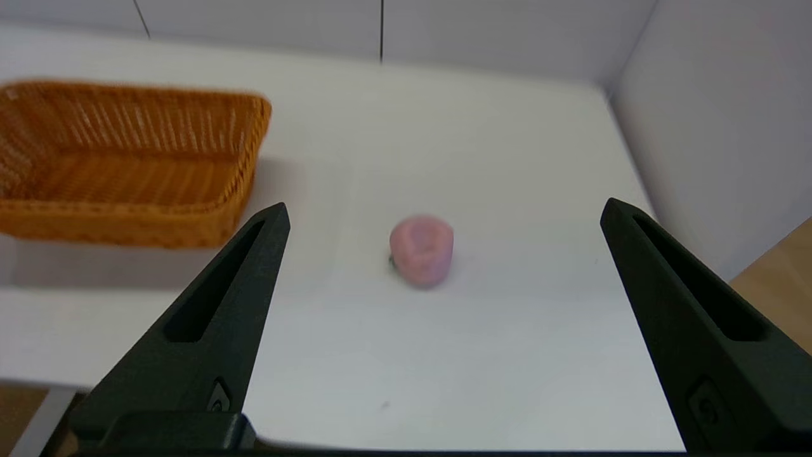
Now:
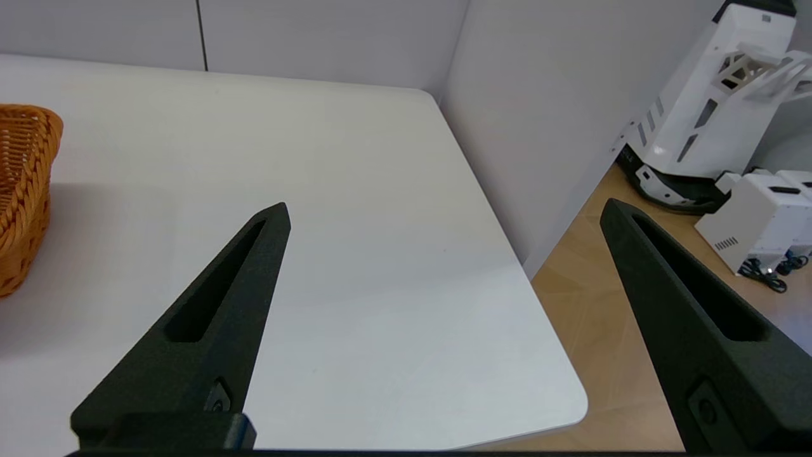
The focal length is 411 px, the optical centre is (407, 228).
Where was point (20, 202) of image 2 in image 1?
[240, 173]
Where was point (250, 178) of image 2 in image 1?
[409, 166]
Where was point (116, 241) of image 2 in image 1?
[297, 211]
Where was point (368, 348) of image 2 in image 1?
[502, 348]
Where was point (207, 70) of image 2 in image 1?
[382, 59]
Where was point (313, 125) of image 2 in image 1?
[472, 118]
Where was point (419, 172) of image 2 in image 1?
[576, 175]
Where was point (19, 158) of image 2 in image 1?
[240, 136]
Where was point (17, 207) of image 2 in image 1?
[238, 177]
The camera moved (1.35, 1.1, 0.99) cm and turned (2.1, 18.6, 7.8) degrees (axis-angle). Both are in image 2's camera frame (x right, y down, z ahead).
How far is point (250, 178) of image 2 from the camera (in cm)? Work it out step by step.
Match in image 1: (409, 166)
Lens distortion: small
Without the rotation = (409, 166) rotated by (-2.1, -18.6, -7.8) degrees = (264, 188)
Shift in x = 264 - 250 = 14 px
Pixels from centre = 264 - 407 = -143 px
Depth = (focal length × move right - pixels from centre × move ahead) / shift = (411 × 1.35 - (-143) × 0.99) / 14 = (554.85 - (-141.57)) / 14 = 696.42 / 14 = 49.7 cm
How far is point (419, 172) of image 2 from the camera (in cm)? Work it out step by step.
Match in image 1: (576, 175)
Lens distortion: small
Without the rotation = (576, 175) rotated by (-2.1, -18.6, -7.8) degrees = (427, 181)
Shift in y = 181 - 172 = 9 px, too small to triangulate
Estimated depth ≈ 57.7 cm
